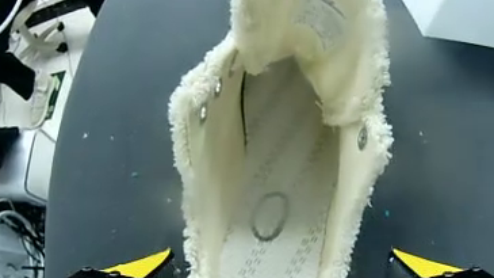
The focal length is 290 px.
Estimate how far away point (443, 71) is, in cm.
25.6
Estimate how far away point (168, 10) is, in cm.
25.8
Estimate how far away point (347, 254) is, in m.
0.120
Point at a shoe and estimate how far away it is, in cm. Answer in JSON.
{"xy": [276, 172], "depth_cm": 19.2}
